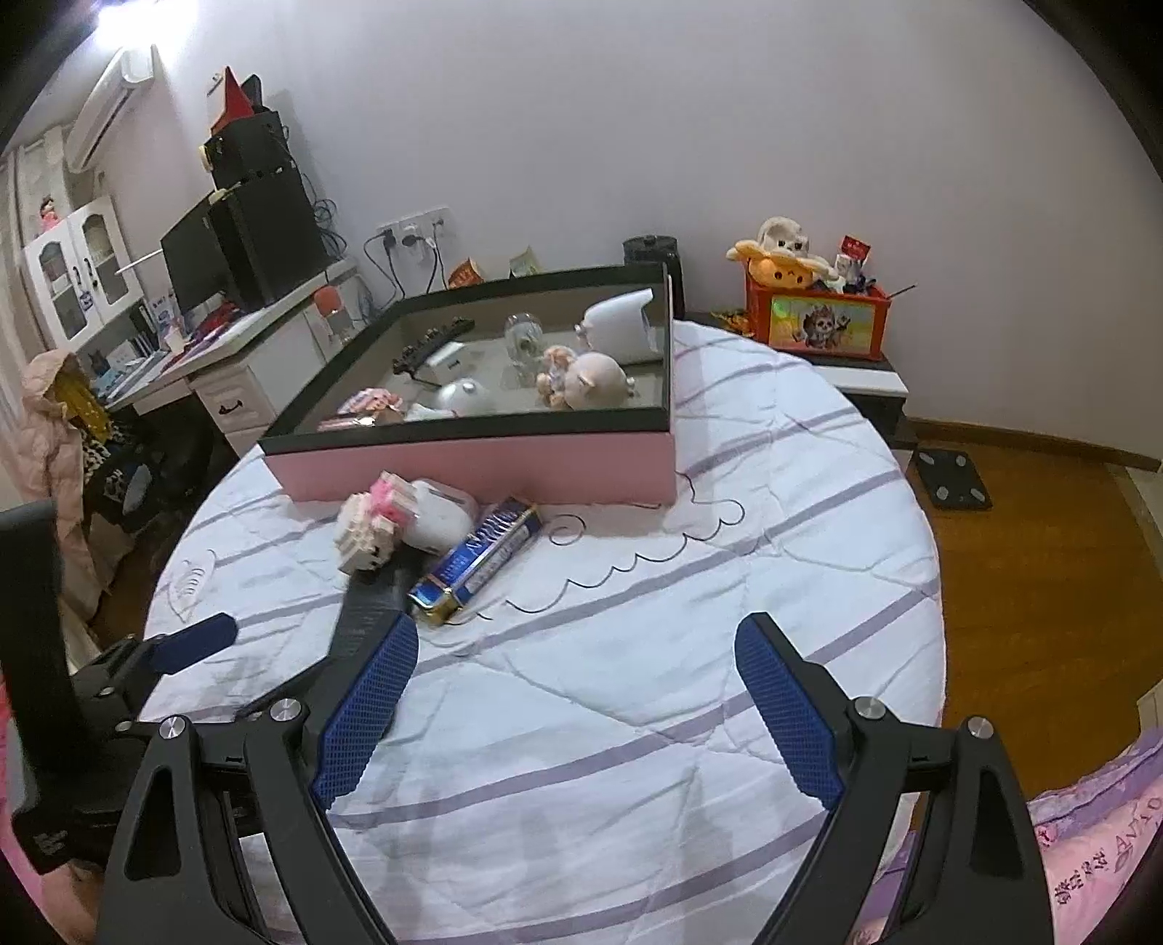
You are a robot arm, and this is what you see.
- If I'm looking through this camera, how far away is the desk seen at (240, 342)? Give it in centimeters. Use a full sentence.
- The camera is separated from the desk seen at (240, 342) by 81.4 cm.
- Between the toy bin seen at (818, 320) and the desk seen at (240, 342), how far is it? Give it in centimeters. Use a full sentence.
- As the crow flies, the desk seen at (240, 342) to the toy bin seen at (818, 320) is 134.6 cm.
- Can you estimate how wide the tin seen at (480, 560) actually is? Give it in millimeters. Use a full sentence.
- The breadth of the tin seen at (480, 560) is about 22 mm.
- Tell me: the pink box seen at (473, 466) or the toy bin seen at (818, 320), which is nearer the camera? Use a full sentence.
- Comparing the pink box seen at (473, 466) with the toy bin seen at (818, 320), the nearer to the camera is the pink box.
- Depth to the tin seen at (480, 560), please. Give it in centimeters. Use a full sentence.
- From the viewpoint of this photo, the tin seen at (480, 560) is 21.6 cm away.
